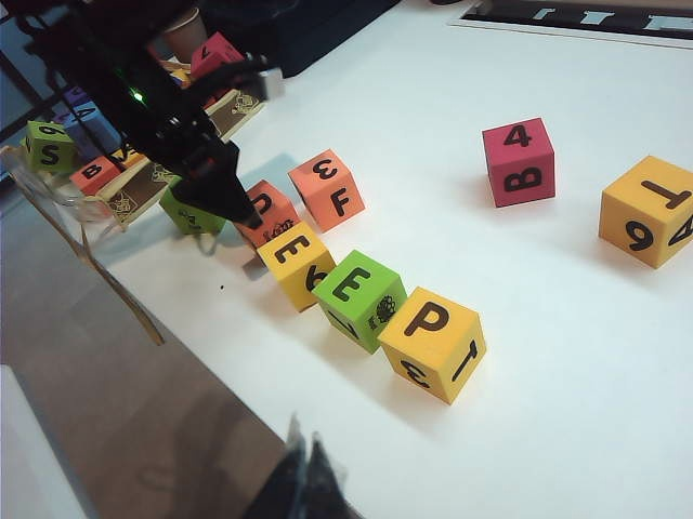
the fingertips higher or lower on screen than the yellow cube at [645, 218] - lower
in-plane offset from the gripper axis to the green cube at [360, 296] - right: 0.9 cm, down: 13.4 cm
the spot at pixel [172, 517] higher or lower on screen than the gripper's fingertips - lower
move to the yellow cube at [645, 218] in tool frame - right: 20.6 cm, down: 7.4 cm, forward: 24.8 cm
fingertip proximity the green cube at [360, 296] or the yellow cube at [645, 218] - the green cube
